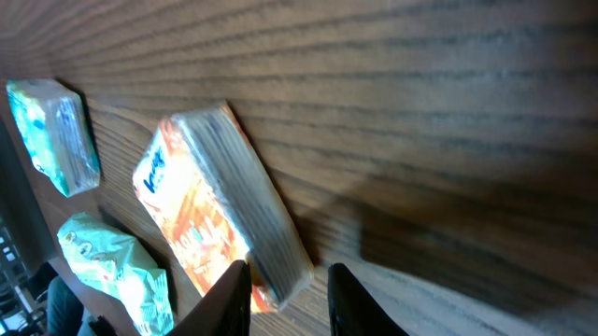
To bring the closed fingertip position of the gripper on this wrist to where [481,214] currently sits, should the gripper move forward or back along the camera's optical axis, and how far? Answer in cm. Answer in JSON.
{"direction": "back", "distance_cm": 2.1}

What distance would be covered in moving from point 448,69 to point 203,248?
0.326 feet

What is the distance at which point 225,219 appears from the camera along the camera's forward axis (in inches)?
3.91

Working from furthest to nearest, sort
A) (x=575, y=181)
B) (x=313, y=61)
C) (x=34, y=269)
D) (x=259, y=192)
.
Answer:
(x=34, y=269)
(x=259, y=192)
(x=313, y=61)
(x=575, y=181)

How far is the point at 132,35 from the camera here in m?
0.141

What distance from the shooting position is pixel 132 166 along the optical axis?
0.194m

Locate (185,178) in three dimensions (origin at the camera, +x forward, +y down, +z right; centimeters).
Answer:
(10.5, 0.4, -3.9)

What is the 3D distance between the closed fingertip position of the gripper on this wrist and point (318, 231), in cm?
2.0

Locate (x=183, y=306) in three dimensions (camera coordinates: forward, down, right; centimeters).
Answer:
(22.4, 10.4, -8.4)

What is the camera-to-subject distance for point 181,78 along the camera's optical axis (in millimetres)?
129

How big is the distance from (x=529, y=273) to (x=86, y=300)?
2.079 feet

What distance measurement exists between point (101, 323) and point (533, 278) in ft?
1.879

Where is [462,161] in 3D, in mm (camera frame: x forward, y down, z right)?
(72, -1, 40)

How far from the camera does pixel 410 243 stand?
3.46 inches

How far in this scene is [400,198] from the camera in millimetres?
85

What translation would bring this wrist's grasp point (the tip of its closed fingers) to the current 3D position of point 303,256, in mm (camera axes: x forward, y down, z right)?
(18, -2, 3)

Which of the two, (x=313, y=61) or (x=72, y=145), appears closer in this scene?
(x=313, y=61)

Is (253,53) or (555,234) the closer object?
(555,234)

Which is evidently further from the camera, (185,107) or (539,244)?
(185,107)

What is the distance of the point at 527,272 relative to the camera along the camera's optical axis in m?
0.071

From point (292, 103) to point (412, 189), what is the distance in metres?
0.045

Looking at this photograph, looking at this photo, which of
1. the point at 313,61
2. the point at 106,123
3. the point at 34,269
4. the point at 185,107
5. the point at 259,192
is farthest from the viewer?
the point at 34,269

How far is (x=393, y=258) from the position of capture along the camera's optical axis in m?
0.093

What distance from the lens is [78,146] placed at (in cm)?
20.9

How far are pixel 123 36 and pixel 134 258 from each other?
0.143 m

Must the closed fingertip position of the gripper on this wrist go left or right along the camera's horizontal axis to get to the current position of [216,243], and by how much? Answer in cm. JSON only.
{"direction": "left", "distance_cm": 2.8}

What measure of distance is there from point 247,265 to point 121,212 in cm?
19.2
